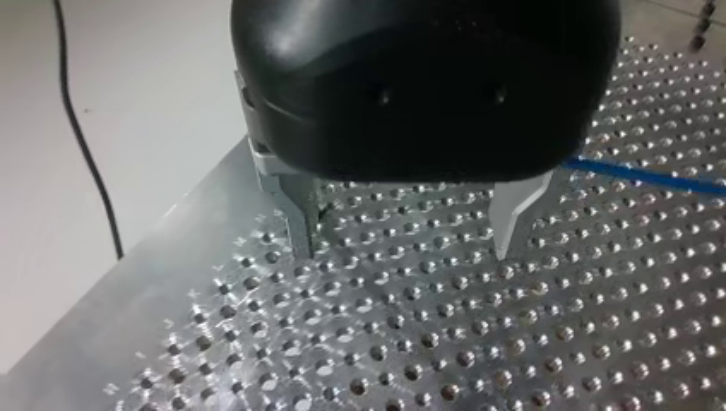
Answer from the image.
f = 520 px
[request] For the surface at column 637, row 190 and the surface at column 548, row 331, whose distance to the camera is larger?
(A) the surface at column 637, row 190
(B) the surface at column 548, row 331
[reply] A
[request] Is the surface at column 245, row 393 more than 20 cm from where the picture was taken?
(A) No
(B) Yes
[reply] B
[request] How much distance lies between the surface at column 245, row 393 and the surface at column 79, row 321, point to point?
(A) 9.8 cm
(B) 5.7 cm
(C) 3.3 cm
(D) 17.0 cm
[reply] A
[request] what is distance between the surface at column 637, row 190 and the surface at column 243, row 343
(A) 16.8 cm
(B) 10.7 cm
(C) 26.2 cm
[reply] C
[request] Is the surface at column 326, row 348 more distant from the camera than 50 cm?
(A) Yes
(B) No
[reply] B
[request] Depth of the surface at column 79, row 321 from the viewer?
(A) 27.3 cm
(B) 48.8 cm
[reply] A
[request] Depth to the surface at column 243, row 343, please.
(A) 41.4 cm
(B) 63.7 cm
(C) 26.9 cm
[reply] C
